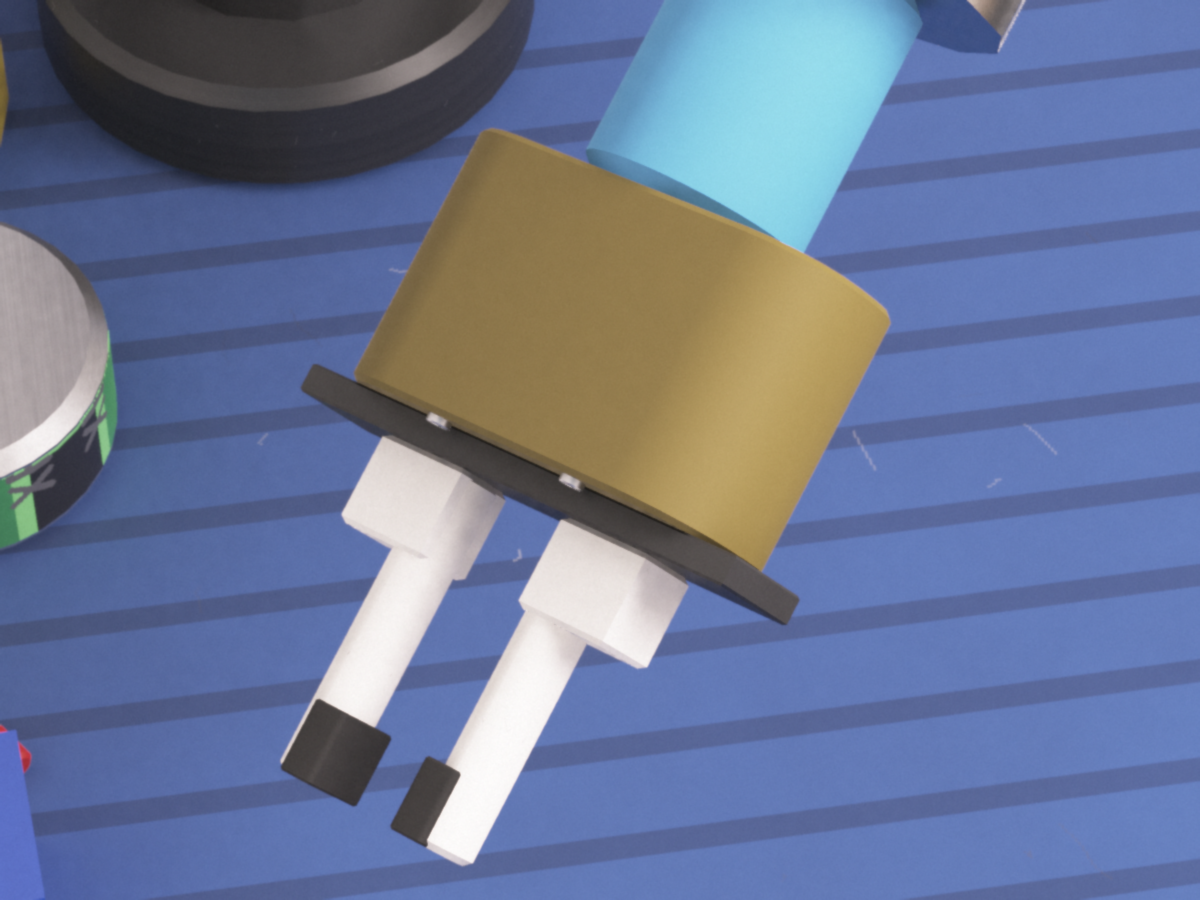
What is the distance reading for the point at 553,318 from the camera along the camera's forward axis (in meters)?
0.84

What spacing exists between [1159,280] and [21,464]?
28.6cm

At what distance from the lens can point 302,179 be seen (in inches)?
45.40

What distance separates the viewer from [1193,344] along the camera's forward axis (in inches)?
44.44

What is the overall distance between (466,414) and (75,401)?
0.833ft

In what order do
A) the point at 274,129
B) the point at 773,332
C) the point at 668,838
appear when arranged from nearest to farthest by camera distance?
the point at 773,332 < the point at 668,838 < the point at 274,129

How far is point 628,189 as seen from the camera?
83.8 centimetres

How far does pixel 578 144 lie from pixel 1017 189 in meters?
0.11

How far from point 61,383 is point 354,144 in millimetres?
114

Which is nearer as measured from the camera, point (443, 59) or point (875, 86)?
point (875, 86)

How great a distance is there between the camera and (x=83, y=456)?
3.556 feet

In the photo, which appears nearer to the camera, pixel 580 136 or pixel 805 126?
pixel 805 126

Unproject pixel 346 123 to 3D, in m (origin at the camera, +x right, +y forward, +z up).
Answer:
(-0.063, 1.140, 0.081)

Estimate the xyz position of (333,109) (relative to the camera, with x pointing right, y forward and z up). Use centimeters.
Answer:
(-6.6, 113.5, 8.4)

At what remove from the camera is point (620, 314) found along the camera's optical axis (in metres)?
0.83

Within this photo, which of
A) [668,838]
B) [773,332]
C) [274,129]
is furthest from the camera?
[274,129]

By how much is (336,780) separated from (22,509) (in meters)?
0.25

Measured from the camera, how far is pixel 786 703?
1.06 m

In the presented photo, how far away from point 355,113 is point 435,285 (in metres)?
0.29

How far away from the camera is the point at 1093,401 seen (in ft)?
3.67

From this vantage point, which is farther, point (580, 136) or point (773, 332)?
point (580, 136)

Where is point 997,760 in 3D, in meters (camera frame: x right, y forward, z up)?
(0.091, 1.054, -0.071)

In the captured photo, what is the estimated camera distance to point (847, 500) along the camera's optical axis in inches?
43.27
